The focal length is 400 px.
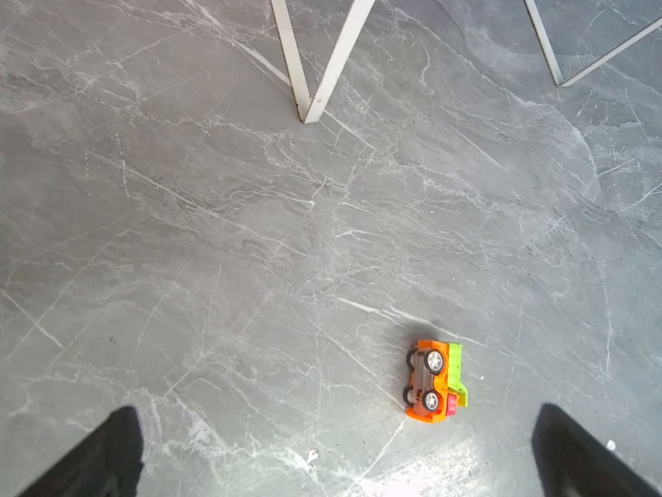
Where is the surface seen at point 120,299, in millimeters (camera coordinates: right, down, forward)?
(-124, 27, 244)

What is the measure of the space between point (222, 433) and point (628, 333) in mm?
352

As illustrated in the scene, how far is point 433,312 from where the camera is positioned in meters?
0.30

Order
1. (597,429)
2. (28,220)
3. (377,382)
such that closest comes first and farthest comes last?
(28,220)
(377,382)
(597,429)

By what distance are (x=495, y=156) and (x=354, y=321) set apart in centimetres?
19.5

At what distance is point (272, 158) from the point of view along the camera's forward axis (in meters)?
0.29

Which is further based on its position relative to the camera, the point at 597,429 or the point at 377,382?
the point at 597,429

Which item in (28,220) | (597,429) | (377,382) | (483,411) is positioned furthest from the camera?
(597,429)

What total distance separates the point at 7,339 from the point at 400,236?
248 mm

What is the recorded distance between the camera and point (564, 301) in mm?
345

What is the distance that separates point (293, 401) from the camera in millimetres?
264

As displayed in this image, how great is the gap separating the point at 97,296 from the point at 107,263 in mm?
18

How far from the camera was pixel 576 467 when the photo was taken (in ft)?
0.28

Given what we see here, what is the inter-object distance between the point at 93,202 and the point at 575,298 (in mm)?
381

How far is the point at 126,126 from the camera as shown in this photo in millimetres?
259

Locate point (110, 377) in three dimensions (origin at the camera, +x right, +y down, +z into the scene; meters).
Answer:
(-0.124, 0.067, 0.237)

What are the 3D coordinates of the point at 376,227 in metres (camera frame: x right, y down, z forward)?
(0.035, -0.016, 0.302)

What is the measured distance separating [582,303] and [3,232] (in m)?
0.43

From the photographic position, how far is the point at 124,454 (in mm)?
92

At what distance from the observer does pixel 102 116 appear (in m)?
0.26

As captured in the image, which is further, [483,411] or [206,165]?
[483,411]

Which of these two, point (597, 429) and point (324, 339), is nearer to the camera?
point (324, 339)

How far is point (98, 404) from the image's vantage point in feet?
0.77
